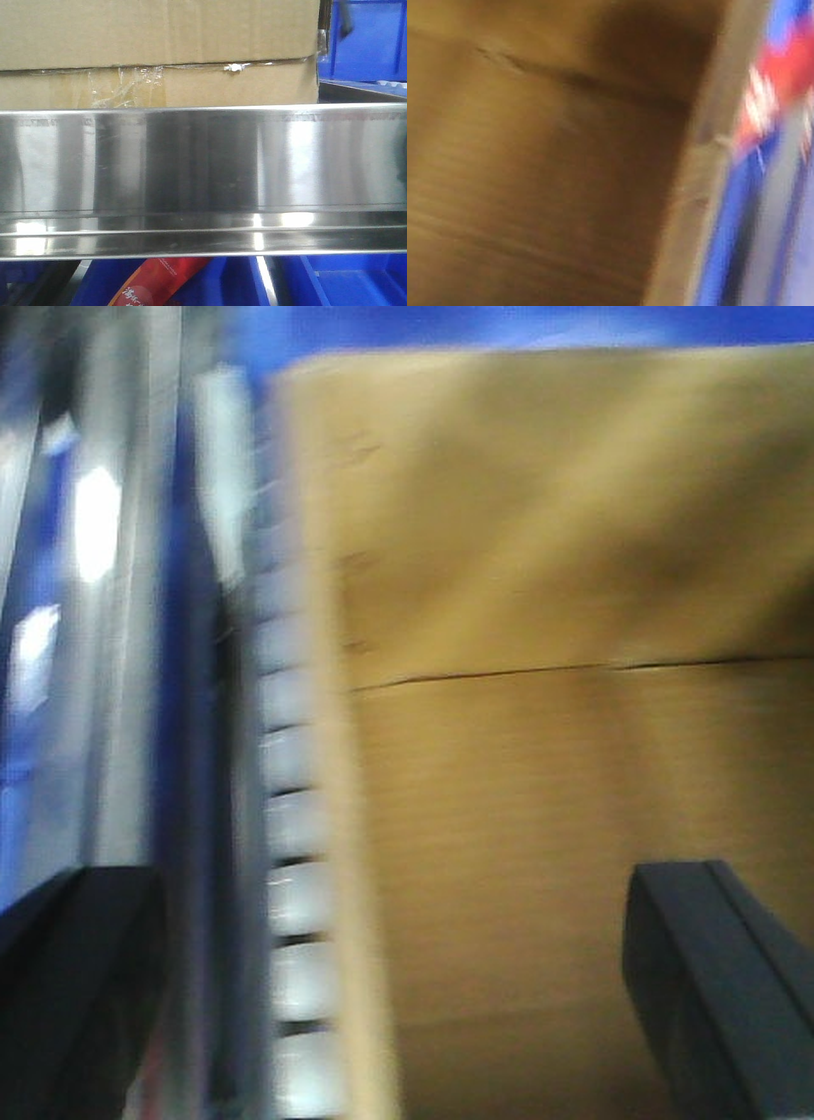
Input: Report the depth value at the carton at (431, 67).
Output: 45.2 cm
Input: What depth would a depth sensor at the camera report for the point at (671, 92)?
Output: 43.0 cm
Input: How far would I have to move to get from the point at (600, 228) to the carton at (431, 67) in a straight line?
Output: 14.7 cm
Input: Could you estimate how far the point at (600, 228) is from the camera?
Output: 40.0 cm
